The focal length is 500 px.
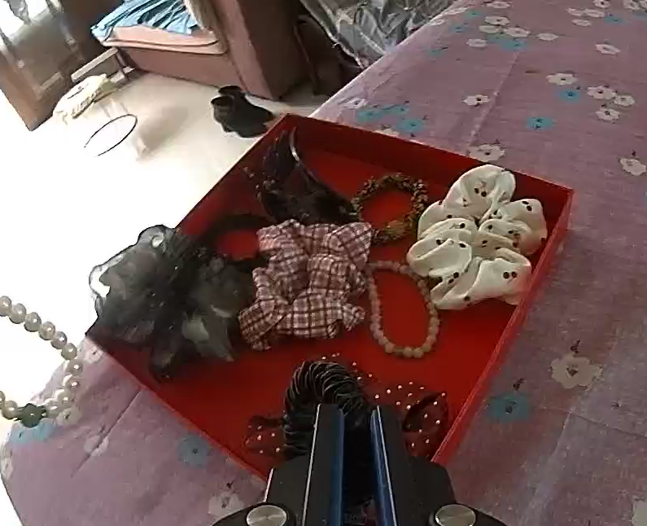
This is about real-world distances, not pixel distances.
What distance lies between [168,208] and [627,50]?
1638 mm

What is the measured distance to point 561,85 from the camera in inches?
15.73

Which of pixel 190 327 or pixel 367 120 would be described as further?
pixel 367 120

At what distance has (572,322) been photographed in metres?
0.261

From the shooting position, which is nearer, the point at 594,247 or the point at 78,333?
the point at 594,247

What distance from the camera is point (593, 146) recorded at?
1.120 feet

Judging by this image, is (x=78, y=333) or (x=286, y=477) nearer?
(x=286, y=477)

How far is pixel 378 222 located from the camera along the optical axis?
0.341 meters

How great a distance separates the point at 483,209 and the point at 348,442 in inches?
8.72

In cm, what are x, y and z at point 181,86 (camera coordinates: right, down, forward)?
(-75.3, -93.4, 246.5)

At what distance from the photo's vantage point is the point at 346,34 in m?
1.525

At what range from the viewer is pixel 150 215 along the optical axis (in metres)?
1.805

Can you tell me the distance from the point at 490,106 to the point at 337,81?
1.531 m

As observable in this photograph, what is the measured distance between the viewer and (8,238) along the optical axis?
210.6cm

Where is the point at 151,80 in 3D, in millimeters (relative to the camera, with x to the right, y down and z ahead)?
(-1012, -1075, 2682)

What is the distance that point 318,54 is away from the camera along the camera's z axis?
5.900 ft

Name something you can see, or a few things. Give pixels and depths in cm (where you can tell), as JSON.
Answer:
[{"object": "black beaded bracelet", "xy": [321, 385]}, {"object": "tray", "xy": [212, 403], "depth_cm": 28.3}]

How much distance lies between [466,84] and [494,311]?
25.3cm
